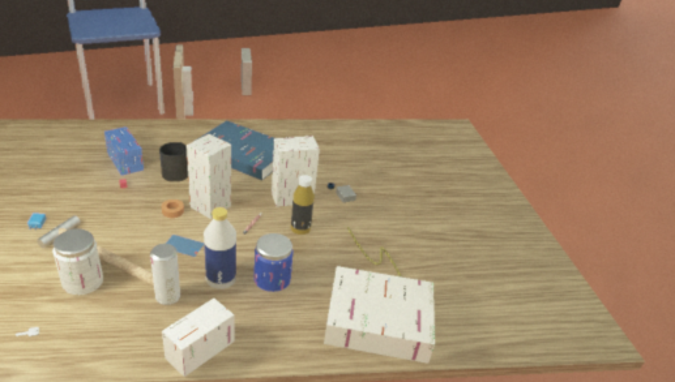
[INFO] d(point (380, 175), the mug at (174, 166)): 0.59 m
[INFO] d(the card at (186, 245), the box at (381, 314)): 0.50 m
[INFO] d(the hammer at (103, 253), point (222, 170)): 0.34 m
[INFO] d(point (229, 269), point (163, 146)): 0.50 m
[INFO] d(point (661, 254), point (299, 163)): 1.89 m
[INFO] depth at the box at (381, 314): 1.14 m
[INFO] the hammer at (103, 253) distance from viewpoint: 1.23 m
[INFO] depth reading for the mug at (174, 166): 1.50 m
